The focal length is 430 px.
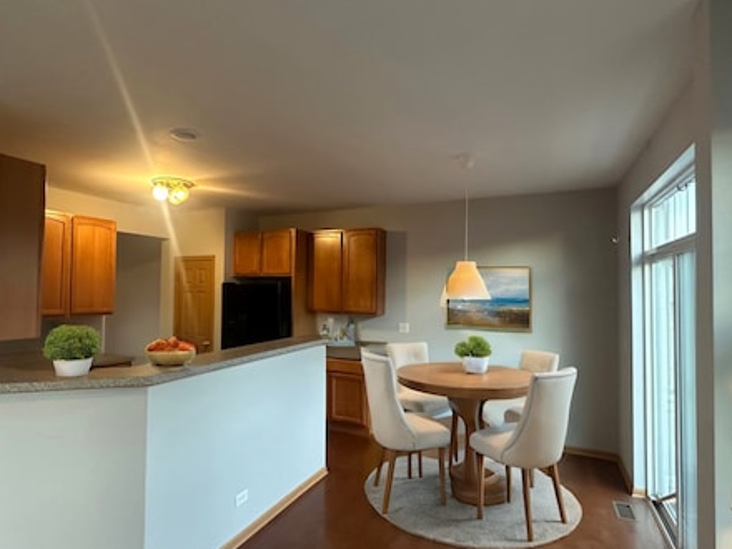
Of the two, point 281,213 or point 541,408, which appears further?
point 281,213

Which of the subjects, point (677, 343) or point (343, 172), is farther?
point (343, 172)

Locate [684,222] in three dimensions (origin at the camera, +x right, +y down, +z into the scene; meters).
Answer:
(1.84, -0.30, 2.68)

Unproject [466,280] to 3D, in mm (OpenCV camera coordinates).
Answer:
(752, 49, 3379)

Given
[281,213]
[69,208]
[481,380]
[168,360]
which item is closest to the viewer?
[168,360]

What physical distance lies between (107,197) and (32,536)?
3.52 m

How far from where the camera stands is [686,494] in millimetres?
2614

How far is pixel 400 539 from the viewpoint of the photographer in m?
2.66

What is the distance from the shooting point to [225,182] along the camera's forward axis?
3856mm

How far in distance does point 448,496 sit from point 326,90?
9.67 feet

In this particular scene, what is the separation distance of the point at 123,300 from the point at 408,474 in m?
4.43

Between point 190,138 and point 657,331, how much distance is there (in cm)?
357

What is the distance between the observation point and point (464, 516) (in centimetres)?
298

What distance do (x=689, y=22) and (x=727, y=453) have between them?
158 cm

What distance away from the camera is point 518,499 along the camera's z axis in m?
3.27

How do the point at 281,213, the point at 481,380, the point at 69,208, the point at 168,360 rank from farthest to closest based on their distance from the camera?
the point at 281,213 > the point at 69,208 > the point at 481,380 > the point at 168,360

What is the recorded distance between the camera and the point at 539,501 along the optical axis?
327 cm

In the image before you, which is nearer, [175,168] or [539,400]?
[539,400]

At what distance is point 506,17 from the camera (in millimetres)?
1670

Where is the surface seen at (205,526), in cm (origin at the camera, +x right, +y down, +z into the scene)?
(-91, 140, 228)

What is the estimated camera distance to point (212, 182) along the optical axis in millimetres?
3831

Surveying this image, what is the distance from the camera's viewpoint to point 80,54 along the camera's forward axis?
1.76 m

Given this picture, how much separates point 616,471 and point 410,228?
9.99 ft
